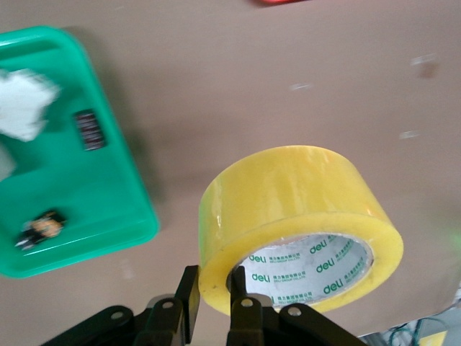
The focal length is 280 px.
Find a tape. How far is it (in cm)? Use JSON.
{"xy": [292, 214], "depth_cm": 12.4}
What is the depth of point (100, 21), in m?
0.33
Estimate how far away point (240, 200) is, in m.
0.14
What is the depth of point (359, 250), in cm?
16.0
